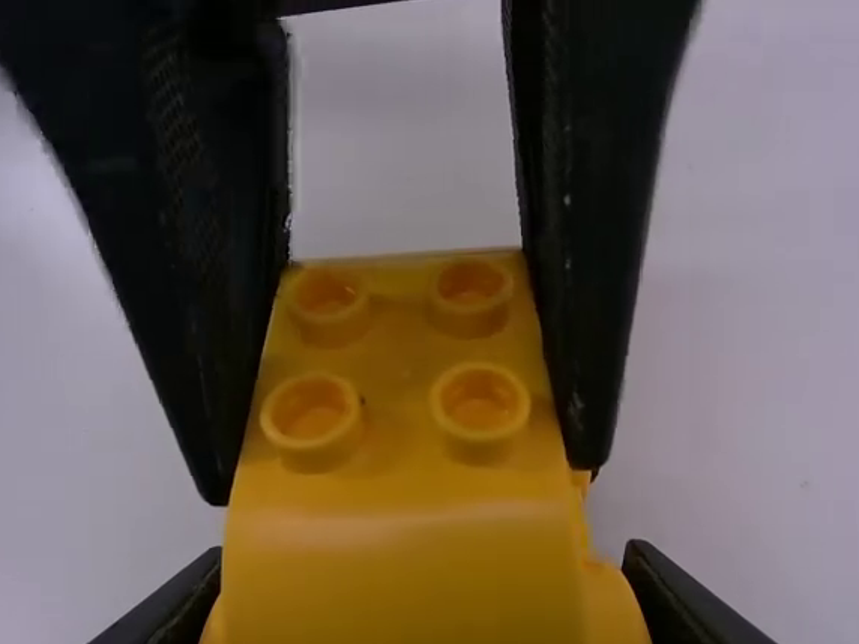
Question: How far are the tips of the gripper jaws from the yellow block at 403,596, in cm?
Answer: 3.7cm from the fingertips.

